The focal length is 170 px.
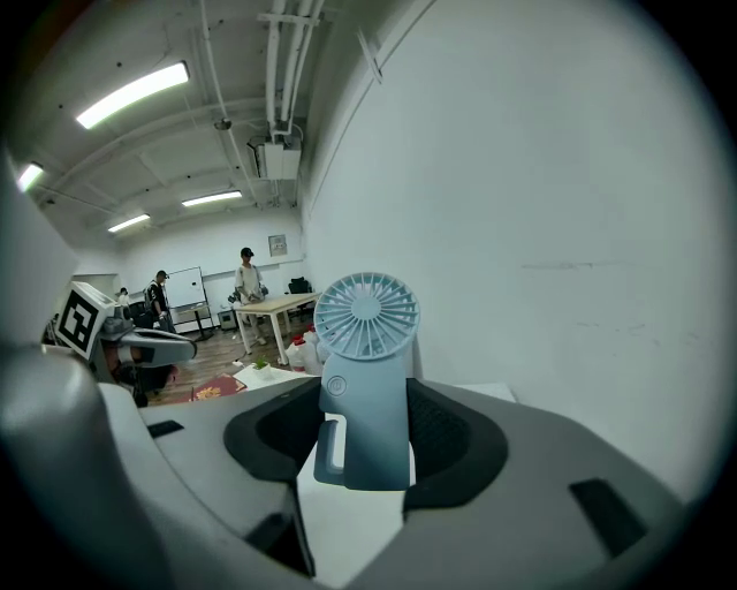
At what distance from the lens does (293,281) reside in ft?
15.790

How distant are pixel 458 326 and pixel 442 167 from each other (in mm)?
540

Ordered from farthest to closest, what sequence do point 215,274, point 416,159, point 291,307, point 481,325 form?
point 215,274
point 291,307
point 416,159
point 481,325

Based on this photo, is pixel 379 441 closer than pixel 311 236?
Yes

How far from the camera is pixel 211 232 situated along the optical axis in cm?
374.7

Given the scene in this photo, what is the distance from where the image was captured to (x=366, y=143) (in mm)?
851

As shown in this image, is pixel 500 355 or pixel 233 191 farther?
pixel 233 191

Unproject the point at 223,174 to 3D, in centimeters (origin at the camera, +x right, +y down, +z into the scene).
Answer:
(-307.6, -249.4, 267.0)

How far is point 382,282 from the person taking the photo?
116 mm

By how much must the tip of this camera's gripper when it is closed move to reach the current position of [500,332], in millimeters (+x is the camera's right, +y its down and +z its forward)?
(382, 65, 306)

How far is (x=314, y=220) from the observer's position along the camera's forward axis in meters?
2.714

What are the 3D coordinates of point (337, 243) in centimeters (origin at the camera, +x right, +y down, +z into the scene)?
(-29.2, -46.9, 168.8)

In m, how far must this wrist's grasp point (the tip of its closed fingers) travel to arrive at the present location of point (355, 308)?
0.042

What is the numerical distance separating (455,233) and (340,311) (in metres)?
0.530

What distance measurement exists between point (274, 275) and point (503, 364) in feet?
17.950

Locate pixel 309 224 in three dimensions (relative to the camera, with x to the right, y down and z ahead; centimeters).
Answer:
(-117.1, -134.2, 328.5)

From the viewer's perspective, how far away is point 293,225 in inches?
192.01

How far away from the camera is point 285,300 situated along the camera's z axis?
102.72 inches

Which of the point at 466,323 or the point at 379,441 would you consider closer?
the point at 379,441

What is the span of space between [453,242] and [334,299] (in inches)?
20.85

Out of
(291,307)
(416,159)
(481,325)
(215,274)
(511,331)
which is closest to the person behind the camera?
(511,331)

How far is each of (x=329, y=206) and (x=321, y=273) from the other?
1.252 metres

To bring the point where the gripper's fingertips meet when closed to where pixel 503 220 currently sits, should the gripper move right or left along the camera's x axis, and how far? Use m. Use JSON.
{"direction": "right", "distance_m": 0.351}

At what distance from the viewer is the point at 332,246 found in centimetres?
190.2

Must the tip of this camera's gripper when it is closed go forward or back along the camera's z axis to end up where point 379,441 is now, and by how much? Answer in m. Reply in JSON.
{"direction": "back", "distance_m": 0.032}

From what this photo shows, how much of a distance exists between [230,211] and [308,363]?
16.345ft

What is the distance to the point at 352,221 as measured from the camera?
125.4 centimetres
